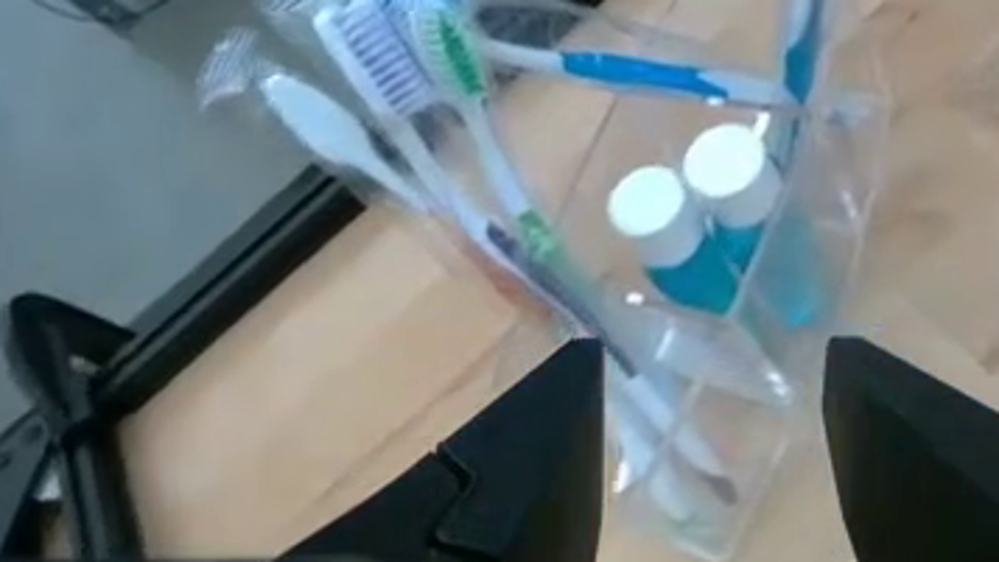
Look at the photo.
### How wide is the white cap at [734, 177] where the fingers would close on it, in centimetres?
about 2.8 centimeters

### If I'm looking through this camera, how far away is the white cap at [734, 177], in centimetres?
about 23.8 centimeters

